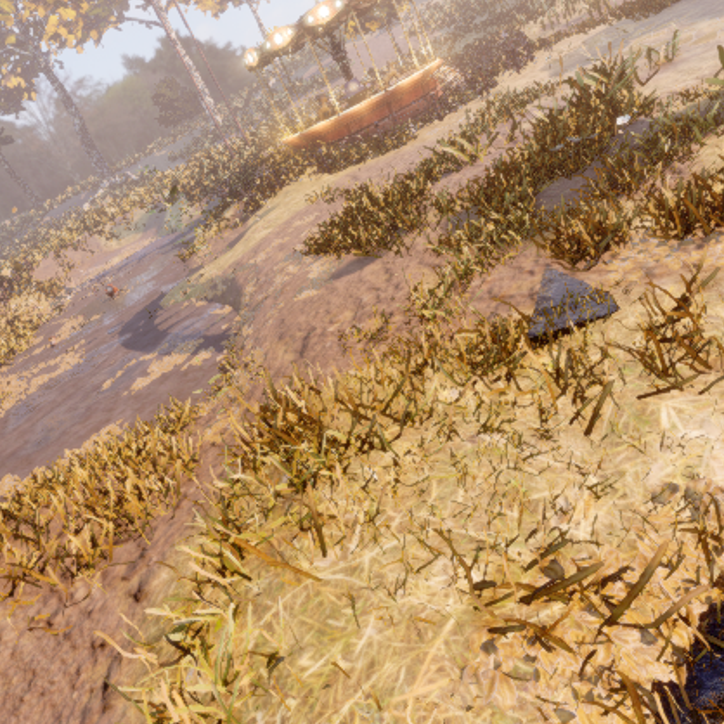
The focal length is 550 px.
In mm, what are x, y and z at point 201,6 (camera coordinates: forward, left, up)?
(54071, 16516, 36474)

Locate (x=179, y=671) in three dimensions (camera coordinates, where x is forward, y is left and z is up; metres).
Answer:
(3.13, 1.03, -1.72)

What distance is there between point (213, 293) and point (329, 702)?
1185 cm

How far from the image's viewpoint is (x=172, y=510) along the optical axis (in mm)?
5531

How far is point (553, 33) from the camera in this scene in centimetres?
2439

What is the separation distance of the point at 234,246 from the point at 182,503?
40.6 feet

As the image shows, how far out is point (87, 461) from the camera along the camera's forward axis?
272 inches

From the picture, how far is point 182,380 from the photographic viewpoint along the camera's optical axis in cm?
951

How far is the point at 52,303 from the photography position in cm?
2565

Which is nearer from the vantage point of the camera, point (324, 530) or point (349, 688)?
point (349, 688)

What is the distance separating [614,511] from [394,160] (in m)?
14.1

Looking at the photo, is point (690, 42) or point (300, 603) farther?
point (690, 42)

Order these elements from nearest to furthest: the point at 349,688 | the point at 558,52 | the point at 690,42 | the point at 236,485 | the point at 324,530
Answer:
the point at 349,688 → the point at 324,530 → the point at 236,485 → the point at 690,42 → the point at 558,52

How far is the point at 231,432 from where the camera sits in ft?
22.3

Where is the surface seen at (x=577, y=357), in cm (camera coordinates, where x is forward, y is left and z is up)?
(434, -163, 4)

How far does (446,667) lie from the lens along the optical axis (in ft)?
8.09

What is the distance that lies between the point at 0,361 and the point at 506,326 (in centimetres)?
1958

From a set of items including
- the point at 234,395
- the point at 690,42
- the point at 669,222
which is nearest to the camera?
the point at 669,222

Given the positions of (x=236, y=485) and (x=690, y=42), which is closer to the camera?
(x=236, y=485)

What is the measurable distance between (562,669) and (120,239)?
34.6 meters

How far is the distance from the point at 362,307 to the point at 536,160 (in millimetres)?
3651

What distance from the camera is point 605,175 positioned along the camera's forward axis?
7063mm

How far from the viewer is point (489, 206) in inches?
315
